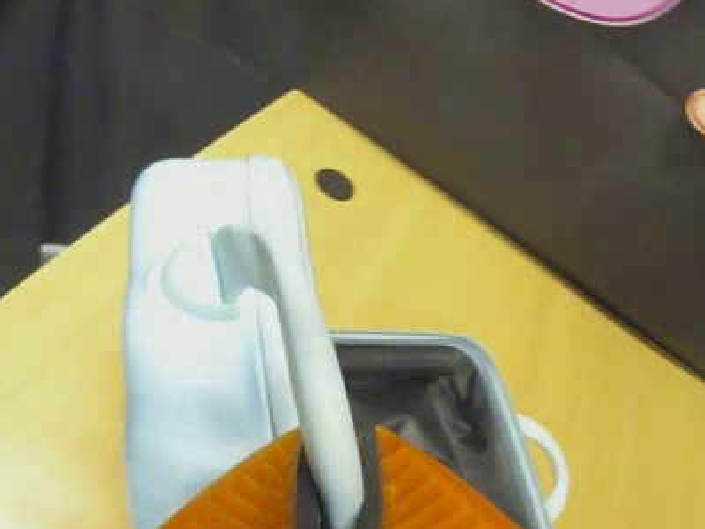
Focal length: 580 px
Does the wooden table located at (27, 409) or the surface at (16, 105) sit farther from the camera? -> surface at (16, 105)
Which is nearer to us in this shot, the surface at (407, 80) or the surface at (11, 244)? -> surface at (407, 80)
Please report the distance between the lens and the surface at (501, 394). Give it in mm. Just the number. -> 495
